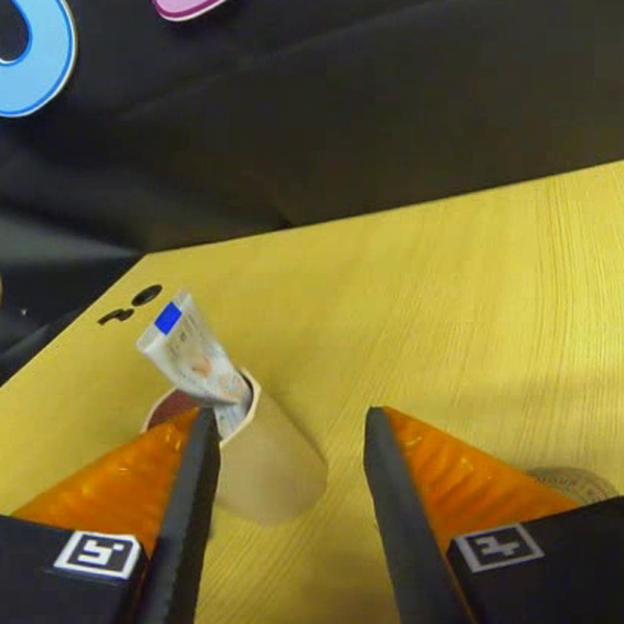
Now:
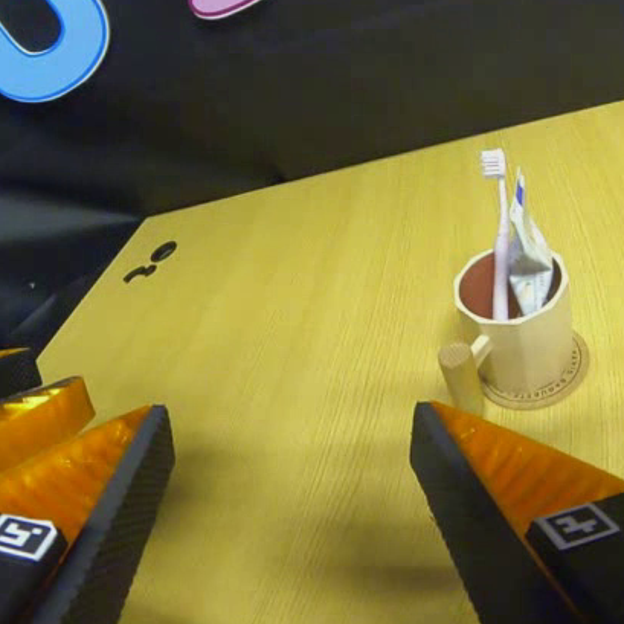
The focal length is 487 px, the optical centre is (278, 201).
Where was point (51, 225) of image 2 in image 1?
[44, 251]
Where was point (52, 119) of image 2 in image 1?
[39, 138]
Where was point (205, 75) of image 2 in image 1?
[182, 92]
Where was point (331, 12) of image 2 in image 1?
[327, 11]
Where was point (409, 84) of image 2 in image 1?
[433, 109]
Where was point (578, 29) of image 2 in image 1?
out of view
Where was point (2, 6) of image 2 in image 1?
out of view
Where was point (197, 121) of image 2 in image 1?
[179, 147]
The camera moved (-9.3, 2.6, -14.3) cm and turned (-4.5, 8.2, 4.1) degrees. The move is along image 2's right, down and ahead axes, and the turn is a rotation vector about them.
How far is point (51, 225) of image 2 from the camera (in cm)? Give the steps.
Match in image 1: (44, 251)
Lens distortion: too large to triangulate
Depth by eye ≈ 93.7 cm
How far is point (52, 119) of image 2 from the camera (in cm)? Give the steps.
Match in image 1: (39, 138)
Lens distortion: too large to triangulate
Depth by eye ≈ 73.8 cm
